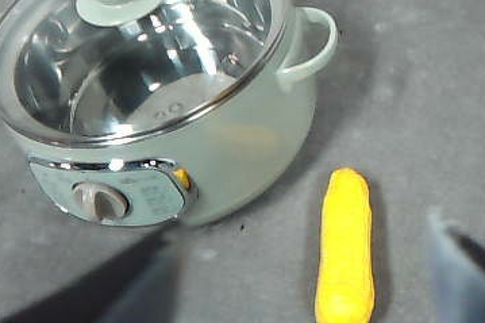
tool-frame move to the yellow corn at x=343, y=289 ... 0.02 metres right, 0.19 metres down and 0.23 metres forward.
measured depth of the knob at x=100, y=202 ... 0.43 metres.
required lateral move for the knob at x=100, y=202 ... Left.
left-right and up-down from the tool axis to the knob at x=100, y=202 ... 0.15 metres left and 0.14 metres down.
